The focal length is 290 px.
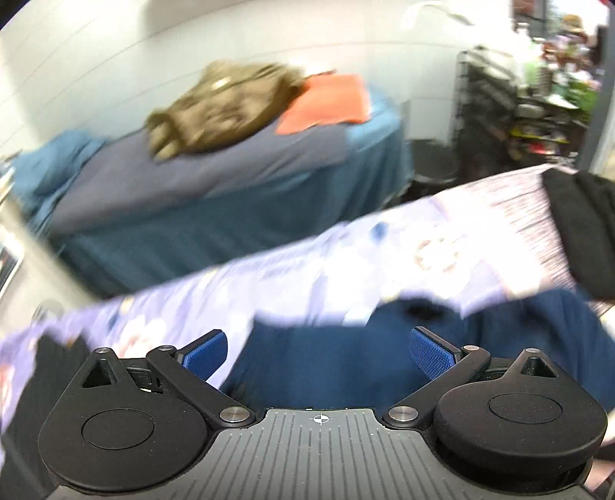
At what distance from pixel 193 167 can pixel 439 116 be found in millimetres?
1218

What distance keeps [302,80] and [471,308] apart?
3.050 ft

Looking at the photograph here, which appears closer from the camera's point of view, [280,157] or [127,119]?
[280,157]

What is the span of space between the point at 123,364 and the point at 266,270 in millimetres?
450

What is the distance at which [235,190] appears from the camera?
81.0 cm

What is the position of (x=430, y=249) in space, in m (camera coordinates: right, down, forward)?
(0.210, -0.024, 0.502)

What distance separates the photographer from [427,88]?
116.8cm

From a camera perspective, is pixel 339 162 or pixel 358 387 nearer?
pixel 358 387

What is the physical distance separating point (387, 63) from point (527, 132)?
71.7cm

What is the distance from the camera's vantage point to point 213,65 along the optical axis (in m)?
0.870

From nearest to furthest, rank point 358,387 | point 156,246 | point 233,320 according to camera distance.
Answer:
point 358,387 → point 233,320 → point 156,246

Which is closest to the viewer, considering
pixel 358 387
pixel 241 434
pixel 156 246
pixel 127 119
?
pixel 241 434

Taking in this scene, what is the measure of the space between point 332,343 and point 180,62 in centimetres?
146.4

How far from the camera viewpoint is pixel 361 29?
97.9 cm

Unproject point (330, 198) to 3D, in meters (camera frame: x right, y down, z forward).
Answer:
(0.041, -0.186, 0.834)

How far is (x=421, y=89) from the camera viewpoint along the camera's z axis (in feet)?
3.854

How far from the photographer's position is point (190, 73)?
1.107 metres

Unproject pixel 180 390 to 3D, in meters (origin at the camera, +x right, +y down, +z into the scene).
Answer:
(-0.039, 0.036, 0.070)

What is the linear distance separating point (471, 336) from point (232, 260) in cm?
88.6

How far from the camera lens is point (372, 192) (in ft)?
2.886

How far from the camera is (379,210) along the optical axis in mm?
948

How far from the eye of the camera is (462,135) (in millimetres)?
1186

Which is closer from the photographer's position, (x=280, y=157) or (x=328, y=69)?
(x=280, y=157)
